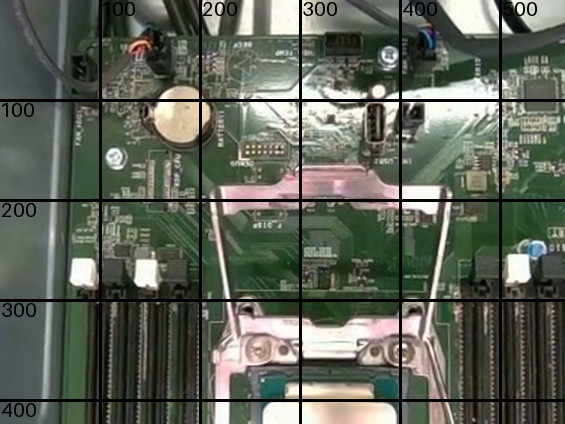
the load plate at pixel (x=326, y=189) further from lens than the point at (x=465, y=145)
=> No
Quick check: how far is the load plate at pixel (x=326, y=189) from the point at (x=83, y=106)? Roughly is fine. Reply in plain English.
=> Around 0.11m.
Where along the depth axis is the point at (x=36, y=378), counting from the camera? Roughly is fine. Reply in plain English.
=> I'd estimate 0.18m.
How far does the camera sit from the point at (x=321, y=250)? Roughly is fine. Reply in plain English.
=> 0.19m.
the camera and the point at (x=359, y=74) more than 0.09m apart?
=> Yes
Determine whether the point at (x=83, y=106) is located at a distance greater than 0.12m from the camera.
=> Yes
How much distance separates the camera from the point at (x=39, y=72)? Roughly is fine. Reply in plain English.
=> Somewhere near 0.19m.
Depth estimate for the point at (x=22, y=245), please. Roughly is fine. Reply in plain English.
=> 0.17m, roughly.
